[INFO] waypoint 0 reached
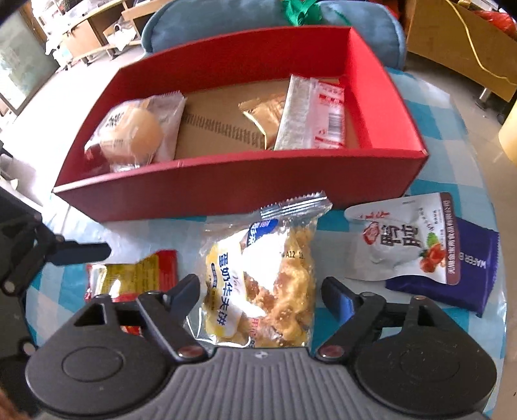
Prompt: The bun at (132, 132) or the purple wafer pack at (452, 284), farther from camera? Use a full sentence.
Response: Comparing how far the bun at (132, 132) and the purple wafer pack at (452, 284) are from the camera, the farther is the bun.

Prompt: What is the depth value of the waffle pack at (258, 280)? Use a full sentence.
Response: The camera is separated from the waffle pack at (258, 280) by 11.4cm.

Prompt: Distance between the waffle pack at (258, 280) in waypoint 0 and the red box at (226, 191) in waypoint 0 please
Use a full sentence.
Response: Measured in 3D, the distance from the waffle pack at (258, 280) in waypoint 0 to the red box at (226, 191) in waypoint 0 is 6.5cm.

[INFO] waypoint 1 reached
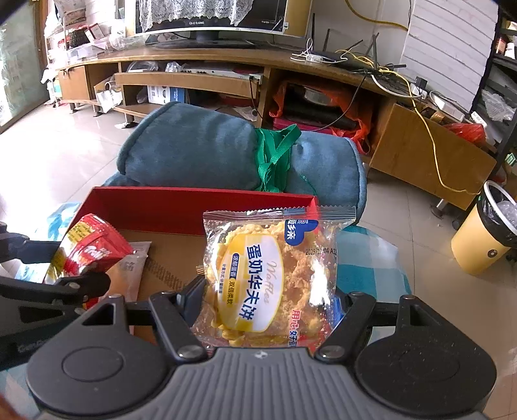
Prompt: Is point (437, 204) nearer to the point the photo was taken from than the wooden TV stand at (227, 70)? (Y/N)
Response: N

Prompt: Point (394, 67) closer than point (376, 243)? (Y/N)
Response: N

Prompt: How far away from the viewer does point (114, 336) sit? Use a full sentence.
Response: The z-distance from the camera to point (114, 336) is 5.4cm.

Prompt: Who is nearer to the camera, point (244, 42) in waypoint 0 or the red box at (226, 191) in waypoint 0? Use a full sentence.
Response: Looking at point (244, 42) in waypoint 0 and the red box at (226, 191) in waypoint 0, the camera sits closer to the red box at (226, 191) in waypoint 0.

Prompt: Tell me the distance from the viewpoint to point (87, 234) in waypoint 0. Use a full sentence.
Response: The z-distance from the camera to point (87, 234) in waypoint 0 is 20.3cm.

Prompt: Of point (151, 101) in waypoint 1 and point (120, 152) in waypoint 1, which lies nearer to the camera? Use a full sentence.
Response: Between point (151, 101) in waypoint 1 and point (120, 152) in waypoint 1, the lens is nearest to point (120, 152) in waypoint 1.

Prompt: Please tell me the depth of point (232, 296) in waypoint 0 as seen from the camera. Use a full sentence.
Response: Point (232, 296) in waypoint 0 is at a depth of 11.5cm.

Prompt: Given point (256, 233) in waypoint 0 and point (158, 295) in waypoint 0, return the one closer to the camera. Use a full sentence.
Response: Between point (256, 233) in waypoint 0 and point (158, 295) in waypoint 0, the lens is nearest to point (158, 295) in waypoint 0.

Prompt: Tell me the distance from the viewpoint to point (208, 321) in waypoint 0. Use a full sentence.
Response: Measured from the camera, point (208, 321) in waypoint 0 is 11.5cm away.

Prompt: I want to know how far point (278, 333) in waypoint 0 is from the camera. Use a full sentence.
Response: The distance from the camera to point (278, 333) in waypoint 0 is 10.2cm.

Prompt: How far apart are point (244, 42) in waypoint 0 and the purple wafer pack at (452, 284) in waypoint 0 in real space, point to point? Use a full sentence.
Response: The vector from point (244, 42) in waypoint 0 to the purple wafer pack at (452, 284) in waypoint 0 has a length of 28.4cm.

